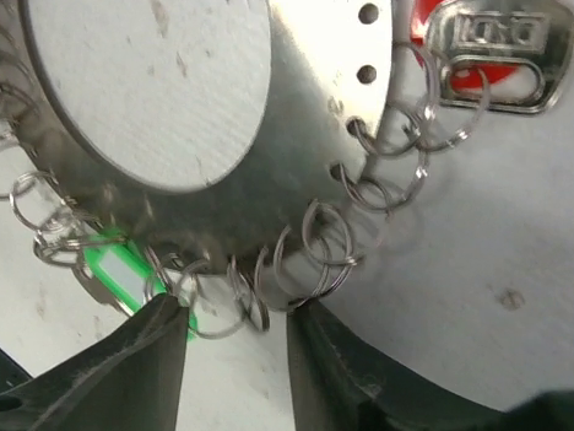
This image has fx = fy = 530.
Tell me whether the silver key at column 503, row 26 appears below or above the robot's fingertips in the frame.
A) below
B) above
B

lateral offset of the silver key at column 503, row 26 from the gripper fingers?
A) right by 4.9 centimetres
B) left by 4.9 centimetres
A

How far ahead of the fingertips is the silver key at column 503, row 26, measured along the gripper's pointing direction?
0.7 centimetres

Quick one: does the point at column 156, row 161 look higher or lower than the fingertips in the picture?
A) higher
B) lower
A

